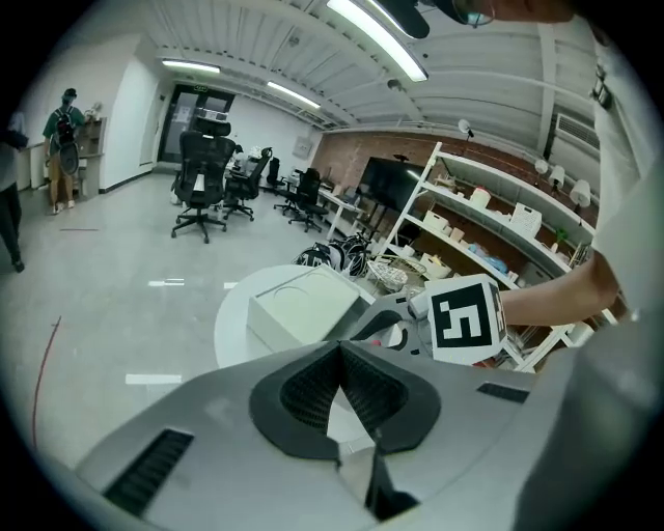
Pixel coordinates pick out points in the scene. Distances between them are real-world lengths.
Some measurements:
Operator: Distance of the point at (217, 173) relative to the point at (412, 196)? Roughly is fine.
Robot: about 79 inches
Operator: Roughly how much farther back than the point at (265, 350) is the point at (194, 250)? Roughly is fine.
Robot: about 37 inches
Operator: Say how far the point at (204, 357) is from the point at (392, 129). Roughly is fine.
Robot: about 151 inches
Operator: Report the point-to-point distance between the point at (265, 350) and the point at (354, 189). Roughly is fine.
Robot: about 116 inches
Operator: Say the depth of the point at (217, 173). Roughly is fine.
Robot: about 45 inches
